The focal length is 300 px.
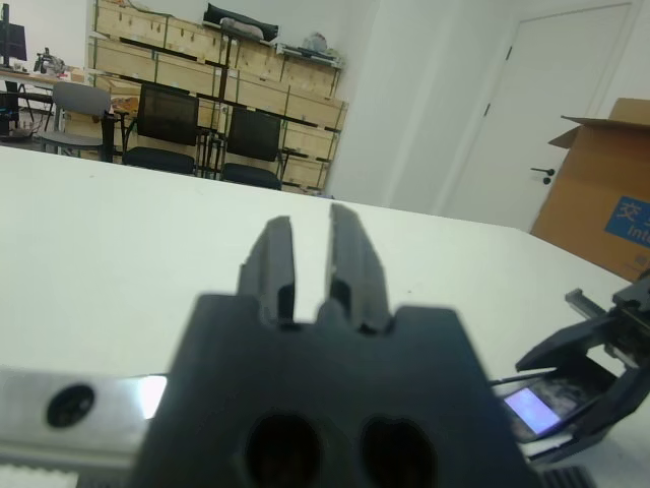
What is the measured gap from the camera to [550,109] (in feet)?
6.651

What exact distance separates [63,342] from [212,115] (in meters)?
2.643

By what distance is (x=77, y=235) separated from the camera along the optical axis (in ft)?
0.993

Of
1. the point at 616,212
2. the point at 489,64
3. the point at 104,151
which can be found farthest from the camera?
the point at 489,64

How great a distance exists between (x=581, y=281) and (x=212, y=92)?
2778 mm

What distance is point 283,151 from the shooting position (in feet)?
8.438

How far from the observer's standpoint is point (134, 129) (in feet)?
7.249

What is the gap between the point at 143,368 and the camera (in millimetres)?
177

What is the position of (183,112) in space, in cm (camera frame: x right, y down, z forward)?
(-90.3, -97.0, 218.5)

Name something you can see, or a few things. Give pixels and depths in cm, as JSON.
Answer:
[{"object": "cardboard carton", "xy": [599, 183], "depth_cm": 156.1}]

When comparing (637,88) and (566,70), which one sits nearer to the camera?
(637,88)

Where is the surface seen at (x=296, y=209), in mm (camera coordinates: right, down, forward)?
(-21, -67, 571)

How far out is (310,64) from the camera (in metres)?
2.646

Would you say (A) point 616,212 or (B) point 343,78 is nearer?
(A) point 616,212

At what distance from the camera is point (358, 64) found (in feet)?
8.194

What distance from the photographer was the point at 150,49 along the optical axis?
2.386m

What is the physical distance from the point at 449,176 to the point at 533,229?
1.127 m

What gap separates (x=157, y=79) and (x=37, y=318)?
2885 mm
